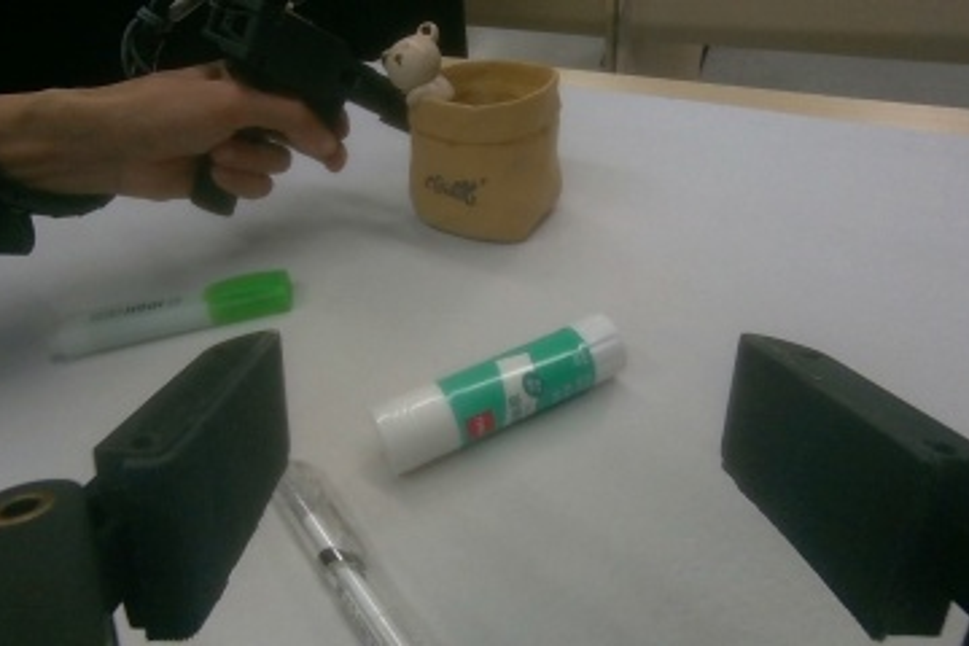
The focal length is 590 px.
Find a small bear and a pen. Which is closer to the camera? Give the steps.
Small bear: pixel (410, 60), depth ≈ 27.5 cm
Pen: pixel (324, 531), depth ≈ 19.5 cm
Compare the depths: 19.5 < 27.5
Closer: pen
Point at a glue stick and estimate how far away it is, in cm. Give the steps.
Pixel: (450, 413)
Opposite edges: (383, 442), (621, 340)
Apparent size = √((621 − 383)² + (442 − 340)²) = 259 px
Real size ≈ 9.5 cm
Depth = focal length × real size ÷ apparent size = 590 × 9.5 ÷ 259 = 21.6 cm
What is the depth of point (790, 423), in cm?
8.2
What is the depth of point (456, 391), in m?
0.20
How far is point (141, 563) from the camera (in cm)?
6.4
